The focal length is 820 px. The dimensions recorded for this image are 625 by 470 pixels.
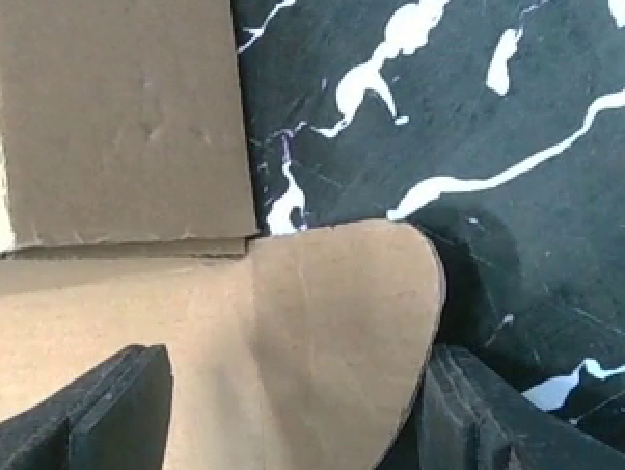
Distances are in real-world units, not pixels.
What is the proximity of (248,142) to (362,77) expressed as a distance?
0.030 metres

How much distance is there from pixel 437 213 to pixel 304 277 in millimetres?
29

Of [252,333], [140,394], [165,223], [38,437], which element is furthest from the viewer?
[252,333]

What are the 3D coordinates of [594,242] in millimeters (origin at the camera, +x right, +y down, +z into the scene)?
(48, 1, 137)

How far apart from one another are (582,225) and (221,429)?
8.7 cm

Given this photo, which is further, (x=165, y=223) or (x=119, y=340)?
(x=119, y=340)

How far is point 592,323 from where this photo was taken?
0.138m

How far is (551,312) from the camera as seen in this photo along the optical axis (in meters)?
0.141

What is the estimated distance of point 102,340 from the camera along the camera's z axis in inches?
7.54

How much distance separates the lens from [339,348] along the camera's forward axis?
158mm

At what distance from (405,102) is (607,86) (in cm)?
3.7

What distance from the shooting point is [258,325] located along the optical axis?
0.553 ft

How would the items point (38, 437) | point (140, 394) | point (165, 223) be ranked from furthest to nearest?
point (165, 223) > point (140, 394) > point (38, 437)

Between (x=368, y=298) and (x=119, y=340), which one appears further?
(x=119, y=340)

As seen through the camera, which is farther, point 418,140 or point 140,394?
point 418,140

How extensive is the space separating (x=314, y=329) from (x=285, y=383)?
14mm

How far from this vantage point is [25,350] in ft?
0.672

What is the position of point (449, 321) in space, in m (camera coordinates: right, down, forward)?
(0.026, 0.016, 0.152)

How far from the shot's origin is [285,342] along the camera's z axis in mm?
165

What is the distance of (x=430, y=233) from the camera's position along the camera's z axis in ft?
0.502

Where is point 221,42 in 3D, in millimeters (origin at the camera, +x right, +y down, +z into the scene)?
(-19, -39, 170)

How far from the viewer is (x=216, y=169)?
16.4 cm

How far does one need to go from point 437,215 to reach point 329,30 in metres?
0.043
